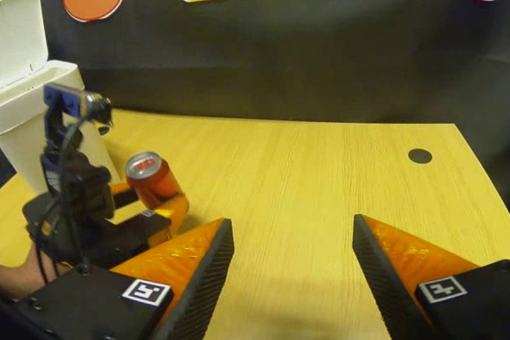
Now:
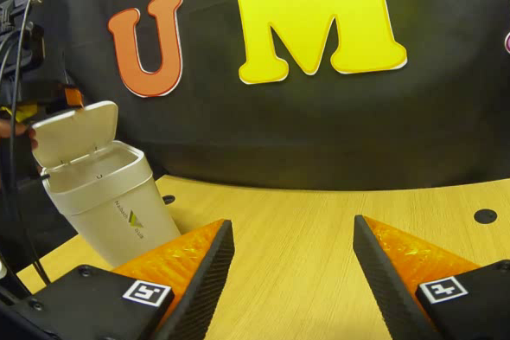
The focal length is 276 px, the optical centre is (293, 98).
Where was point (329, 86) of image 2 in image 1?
[268, 8]
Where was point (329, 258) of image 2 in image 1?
[260, 189]
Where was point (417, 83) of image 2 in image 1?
[354, 12]
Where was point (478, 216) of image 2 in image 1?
[412, 155]
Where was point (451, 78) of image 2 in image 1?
[388, 11]
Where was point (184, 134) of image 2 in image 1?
[121, 60]
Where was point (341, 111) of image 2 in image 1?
[276, 34]
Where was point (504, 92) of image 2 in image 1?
[442, 32]
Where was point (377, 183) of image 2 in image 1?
[309, 113]
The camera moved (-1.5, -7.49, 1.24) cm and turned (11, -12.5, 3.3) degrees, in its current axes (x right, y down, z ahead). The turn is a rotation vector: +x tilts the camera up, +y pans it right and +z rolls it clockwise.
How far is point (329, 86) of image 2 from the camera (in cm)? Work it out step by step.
In image 1: (268, 8)
Lens distortion: too large to triangulate
Depth: about 57.1 cm
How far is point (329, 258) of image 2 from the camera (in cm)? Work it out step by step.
In image 1: (260, 189)
Lens distortion: too large to triangulate
Depth: about 45.2 cm
